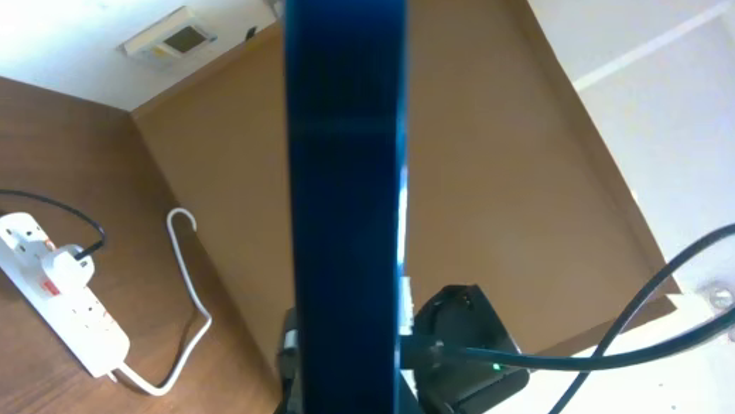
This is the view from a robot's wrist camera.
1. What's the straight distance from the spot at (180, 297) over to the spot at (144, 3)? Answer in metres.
0.459m
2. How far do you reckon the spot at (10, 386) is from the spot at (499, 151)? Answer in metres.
0.775m
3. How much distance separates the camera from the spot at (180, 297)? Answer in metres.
0.768m
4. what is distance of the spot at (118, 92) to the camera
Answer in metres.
0.837m
